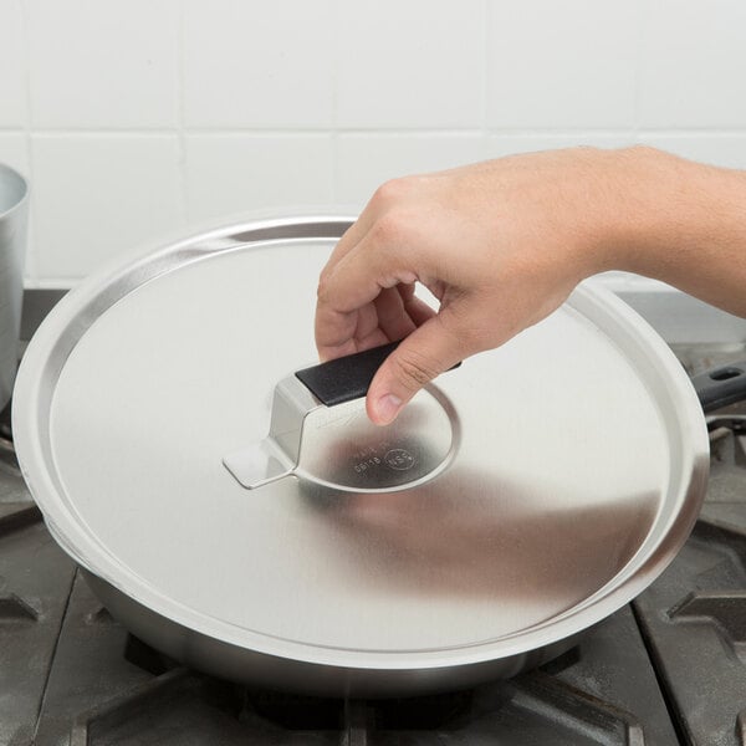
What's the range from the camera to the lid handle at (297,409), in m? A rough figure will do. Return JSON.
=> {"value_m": 0.94}
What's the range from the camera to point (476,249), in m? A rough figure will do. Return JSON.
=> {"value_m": 0.92}
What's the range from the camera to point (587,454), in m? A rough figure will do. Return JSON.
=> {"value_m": 1.00}
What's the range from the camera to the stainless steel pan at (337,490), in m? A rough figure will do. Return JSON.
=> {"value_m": 0.96}
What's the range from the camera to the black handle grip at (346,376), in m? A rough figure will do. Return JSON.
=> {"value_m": 0.95}
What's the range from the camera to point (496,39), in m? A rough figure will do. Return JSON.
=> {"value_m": 1.28}
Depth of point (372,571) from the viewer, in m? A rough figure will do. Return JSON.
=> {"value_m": 0.92}
